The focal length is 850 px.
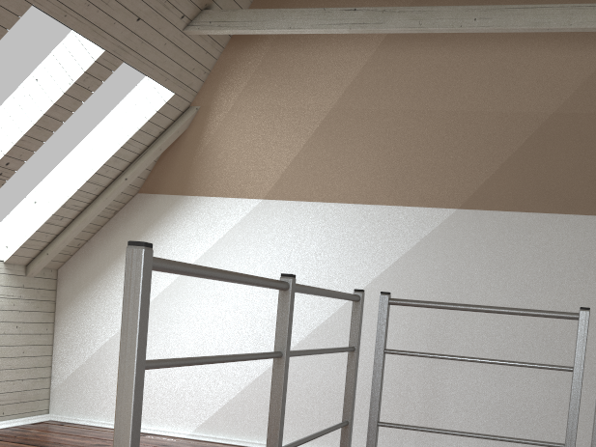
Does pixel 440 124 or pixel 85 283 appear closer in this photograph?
pixel 440 124

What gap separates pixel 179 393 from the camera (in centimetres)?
452

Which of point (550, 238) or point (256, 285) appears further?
point (550, 238)

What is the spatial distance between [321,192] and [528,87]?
3.72ft

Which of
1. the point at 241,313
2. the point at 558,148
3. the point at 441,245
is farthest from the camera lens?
the point at 241,313

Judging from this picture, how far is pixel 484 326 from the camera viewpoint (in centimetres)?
409

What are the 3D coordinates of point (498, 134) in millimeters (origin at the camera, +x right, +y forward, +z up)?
(909, 3956, 393)

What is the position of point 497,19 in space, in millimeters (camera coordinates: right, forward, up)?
(765, 3421, 764)

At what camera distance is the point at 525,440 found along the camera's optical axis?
2674 millimetres

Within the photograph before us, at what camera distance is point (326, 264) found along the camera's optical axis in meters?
4.36

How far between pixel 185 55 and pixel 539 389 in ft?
7.36

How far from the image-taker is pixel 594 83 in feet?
12.2

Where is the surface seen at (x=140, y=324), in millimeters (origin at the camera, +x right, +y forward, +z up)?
(-252, 1356, -161)

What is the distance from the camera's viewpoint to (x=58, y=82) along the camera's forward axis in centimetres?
362

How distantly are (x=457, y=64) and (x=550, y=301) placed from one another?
1172 millimetres

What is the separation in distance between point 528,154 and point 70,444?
2.54 m

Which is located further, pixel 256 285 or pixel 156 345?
pixel 156 345

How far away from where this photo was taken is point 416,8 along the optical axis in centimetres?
352

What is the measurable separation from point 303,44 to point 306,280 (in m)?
1.14

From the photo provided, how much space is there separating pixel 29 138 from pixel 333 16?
53.3 inches

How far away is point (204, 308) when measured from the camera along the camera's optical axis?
14.9 ft

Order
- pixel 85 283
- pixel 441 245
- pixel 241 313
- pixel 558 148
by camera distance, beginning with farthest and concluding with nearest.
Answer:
pixel 85 283
pixel 241 313
pixel 441 245
pixel 558 148

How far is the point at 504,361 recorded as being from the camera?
2729 millimetres
